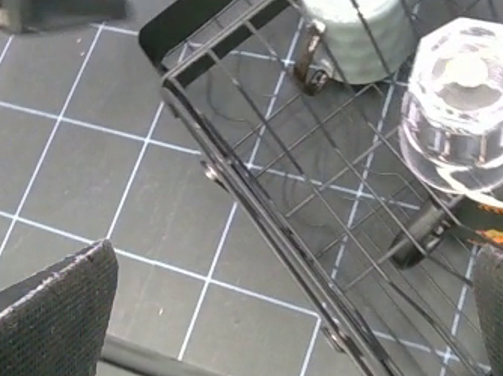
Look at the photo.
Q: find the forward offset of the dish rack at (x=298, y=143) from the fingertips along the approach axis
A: about 28.7 centimeters
